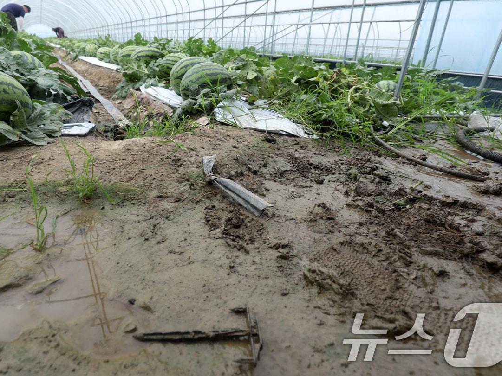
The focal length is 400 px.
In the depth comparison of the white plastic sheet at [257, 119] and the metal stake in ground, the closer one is the metal stake in ground.
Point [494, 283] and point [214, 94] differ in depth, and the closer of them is point [494, 283].
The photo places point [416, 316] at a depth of 67cm.
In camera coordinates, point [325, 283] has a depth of 72cm.
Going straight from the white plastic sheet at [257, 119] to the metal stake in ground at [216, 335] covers 105cm.
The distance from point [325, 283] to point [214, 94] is 112cm.
